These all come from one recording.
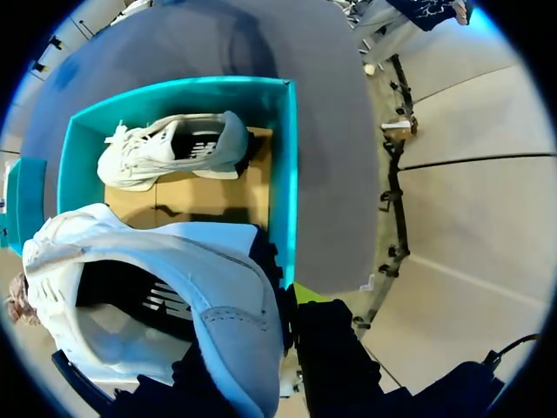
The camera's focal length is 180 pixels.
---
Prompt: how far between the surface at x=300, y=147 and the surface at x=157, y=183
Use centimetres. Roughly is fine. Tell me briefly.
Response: Best guess: 27 cm.

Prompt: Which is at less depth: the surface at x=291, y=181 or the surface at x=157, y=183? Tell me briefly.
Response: The surface at x=291, y=181, by the look of it.

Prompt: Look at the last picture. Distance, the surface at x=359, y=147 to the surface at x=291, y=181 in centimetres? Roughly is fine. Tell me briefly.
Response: Roughly 25 cm in a straight line.

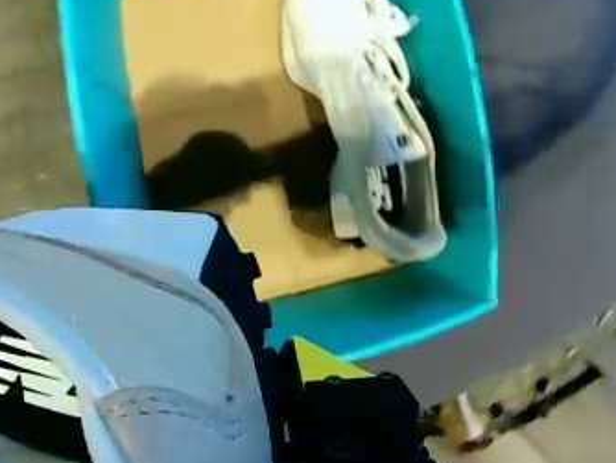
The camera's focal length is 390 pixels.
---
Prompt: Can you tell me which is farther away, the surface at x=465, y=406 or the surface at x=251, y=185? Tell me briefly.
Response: The surface at x=465, y=406, by depth.

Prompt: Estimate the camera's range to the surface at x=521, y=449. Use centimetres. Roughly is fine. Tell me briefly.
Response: Close to 137 cm.

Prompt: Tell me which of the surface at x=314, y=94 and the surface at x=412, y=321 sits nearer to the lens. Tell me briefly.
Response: It's the surface at x=412, y=321.

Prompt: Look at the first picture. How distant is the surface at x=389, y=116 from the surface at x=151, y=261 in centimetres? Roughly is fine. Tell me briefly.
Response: It comes to 176 cm.

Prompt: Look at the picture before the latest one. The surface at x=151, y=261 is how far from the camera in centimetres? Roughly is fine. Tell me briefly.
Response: Its depth is about 7 cm.

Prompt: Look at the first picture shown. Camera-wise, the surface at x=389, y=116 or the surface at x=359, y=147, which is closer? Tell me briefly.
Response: The surface at x=359, y=147 is closest.

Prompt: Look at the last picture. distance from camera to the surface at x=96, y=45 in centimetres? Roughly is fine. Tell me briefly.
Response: About 25 cm.

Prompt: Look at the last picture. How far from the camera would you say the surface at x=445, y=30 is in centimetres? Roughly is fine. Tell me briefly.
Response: I'd say 28 cm.

